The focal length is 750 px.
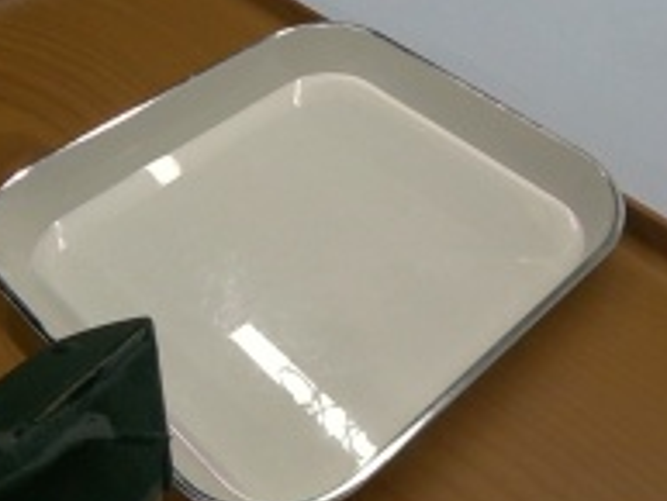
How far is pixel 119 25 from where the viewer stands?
13.24 inches

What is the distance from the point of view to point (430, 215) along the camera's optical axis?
244 mm

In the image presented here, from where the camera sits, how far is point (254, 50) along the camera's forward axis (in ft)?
0.922

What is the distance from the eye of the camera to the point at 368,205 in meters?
0.251

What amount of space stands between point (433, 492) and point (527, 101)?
15.8 cm

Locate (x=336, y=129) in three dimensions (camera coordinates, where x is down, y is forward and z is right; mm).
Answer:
(-43, 277, 3)

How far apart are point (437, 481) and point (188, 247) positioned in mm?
112

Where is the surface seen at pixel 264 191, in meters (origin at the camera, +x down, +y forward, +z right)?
(-0.019, 0.261, -0.022)

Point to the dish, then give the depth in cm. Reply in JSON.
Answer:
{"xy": [302, 250], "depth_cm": 24.2}

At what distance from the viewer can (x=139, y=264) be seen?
0.247 m

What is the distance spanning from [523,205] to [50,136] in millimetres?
172

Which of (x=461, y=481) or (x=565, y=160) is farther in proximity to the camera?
(x=565, y=160)

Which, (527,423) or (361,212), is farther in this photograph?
(361,212)

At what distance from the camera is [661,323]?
205mm

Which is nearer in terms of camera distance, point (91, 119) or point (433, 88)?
point (433, 88)

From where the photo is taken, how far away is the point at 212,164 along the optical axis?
0.273 meters

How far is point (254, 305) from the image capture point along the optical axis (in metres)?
0.230

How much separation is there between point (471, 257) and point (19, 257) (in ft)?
0.451
